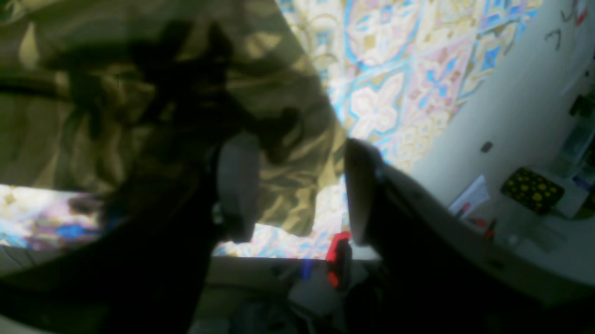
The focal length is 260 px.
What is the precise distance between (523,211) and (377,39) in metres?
1.019

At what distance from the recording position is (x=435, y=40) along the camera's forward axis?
26.1 cm

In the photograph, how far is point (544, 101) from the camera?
19.30 inches

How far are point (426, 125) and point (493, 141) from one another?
0.767ft

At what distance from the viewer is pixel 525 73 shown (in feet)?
1.284

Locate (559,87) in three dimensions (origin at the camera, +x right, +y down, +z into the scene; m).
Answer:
(0.516, -0.157, 0.493)

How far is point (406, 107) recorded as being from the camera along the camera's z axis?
11.69 inches

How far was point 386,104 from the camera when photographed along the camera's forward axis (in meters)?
0.277

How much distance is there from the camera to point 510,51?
0.337m

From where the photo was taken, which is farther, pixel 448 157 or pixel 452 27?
pixel 448 157

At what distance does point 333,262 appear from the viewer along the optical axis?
38.8 centimetres

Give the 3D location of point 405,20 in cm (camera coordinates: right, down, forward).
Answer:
(9.7, -13.3, 22.9)

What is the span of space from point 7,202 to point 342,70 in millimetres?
261

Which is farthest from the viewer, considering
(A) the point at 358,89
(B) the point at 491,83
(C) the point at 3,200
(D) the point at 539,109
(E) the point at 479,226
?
(E) the point at 479,226

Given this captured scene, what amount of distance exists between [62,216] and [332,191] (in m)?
0.252

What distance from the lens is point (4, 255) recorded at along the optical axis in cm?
17.7

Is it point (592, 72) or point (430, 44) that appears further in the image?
point (592, 72)

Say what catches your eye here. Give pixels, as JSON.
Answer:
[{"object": "shirt", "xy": [288, 185]}]
